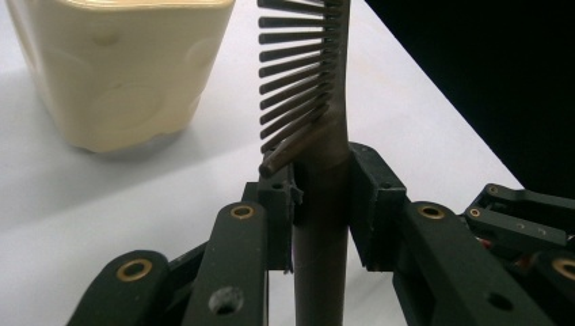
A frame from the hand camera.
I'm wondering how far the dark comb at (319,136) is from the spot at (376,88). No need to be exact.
Around 31 cm.
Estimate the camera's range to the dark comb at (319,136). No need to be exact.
Around 9 cm.
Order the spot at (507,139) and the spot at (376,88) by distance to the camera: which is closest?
The spot at (376,88).
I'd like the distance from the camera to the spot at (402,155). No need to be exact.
Around 33 cm.
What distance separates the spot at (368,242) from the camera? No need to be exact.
Around 8 cm.
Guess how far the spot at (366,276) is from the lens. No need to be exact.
Around 23 cm.
